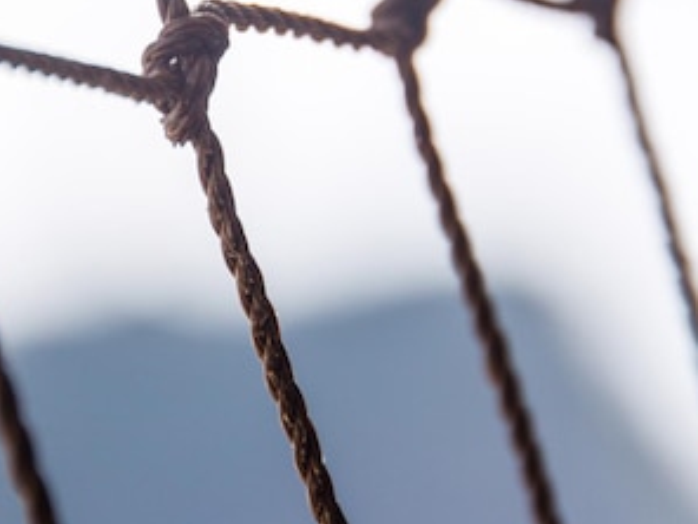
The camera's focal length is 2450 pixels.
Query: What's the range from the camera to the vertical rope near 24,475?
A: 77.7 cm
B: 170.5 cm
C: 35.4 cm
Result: C: 35.4 cm
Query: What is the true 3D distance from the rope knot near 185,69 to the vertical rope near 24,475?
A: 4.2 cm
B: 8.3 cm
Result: B: 8.3 cm
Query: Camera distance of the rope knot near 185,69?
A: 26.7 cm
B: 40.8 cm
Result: B: 40.8 cm
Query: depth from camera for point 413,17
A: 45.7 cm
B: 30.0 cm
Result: A: 45.7 cm
